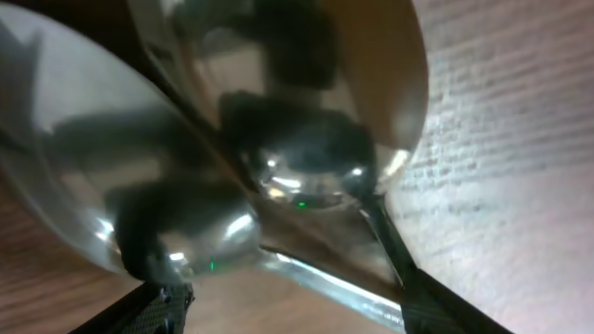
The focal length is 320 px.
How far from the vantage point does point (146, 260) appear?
0.230 feet

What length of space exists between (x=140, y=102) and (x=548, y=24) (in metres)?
0.082

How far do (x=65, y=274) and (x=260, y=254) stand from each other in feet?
0.184

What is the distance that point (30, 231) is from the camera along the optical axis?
0.078 meters

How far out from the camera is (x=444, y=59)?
65mm

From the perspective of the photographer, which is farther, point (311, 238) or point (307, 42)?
point (311, 238)

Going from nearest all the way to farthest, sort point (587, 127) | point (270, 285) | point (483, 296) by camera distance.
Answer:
1. point (587, 127)
2. point (270, 285)
3. point (483, 296)

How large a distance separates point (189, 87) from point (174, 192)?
0.023 m

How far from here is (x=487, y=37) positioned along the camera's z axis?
0.209ft

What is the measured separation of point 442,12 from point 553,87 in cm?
3.5

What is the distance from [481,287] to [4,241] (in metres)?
0.155

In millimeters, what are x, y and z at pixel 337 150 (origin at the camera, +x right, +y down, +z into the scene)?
(9, -4, 71)

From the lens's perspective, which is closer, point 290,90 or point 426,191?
point 290,90

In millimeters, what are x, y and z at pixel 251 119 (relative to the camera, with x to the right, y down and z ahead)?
(-9, -10, 66)

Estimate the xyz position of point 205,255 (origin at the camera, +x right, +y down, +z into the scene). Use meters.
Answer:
(-0.021, 0.020, 0.073)

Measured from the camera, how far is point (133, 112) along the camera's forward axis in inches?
2.39

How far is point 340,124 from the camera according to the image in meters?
0.069

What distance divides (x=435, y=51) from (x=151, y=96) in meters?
0.057

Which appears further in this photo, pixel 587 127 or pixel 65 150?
pixel 587 127

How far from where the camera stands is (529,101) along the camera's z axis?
0.074 meters

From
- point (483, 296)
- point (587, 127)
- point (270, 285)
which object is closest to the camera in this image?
point (587, 127)

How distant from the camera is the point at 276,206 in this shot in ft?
0.273

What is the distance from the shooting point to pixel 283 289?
0.354 feet
